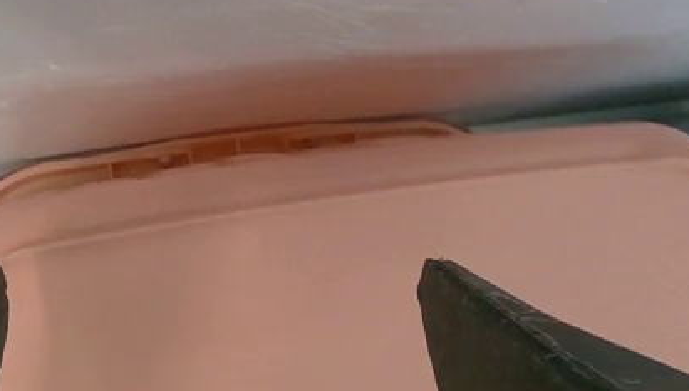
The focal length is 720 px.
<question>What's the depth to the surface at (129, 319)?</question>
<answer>16.9 centimetres, roughly.</answer>
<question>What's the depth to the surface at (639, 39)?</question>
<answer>22.8 centimetres, roughly.</answer>
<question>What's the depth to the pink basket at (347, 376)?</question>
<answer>18.7 centimetres, roughly.</answer>
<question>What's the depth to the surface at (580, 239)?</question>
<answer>21.1 centimetres, roughly.</answer>
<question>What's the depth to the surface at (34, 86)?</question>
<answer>16.4 centimetres, roughly.</answer>
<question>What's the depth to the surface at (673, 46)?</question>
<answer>24.6 centimetres, roughly.</answer>
